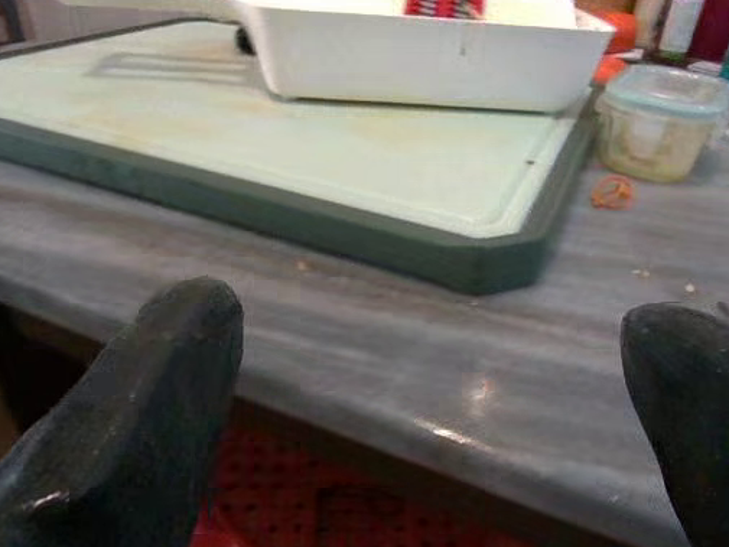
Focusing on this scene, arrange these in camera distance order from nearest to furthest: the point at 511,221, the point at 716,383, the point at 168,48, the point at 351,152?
the point at 716,383, the point at 511,221, the point at 351,152, the point at 168,48

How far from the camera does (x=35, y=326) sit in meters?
0.229

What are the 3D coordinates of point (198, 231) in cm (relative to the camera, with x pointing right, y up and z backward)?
(-6.9, 1.7, -25.0)

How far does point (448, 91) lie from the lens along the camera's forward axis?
0.330m

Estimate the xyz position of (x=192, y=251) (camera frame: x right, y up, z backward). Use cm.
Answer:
(-6.8, 0.9, -23.8)

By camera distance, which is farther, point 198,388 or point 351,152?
point 351,152

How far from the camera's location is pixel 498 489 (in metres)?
0.159

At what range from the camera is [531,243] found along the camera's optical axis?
212 mm

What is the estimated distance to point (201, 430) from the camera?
80 mm

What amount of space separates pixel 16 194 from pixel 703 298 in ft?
0.979

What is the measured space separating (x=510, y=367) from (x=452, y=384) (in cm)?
2.1

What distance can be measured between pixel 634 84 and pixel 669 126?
0.037m

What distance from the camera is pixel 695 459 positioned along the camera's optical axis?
0.251 ft

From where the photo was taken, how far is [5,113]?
30.9cm

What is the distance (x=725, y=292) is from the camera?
222 millimetres

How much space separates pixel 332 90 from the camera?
1.088 ft

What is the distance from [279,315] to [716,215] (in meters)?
0.219

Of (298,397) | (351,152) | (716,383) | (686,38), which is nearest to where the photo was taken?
(716,383)

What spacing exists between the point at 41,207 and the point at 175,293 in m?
0.211

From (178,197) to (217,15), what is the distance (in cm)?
15.2

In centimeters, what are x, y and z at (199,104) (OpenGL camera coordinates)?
(-9.0, 9.2, -32.7)

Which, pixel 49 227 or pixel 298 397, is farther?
pixel 49 227

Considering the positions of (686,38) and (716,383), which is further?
(686,38)
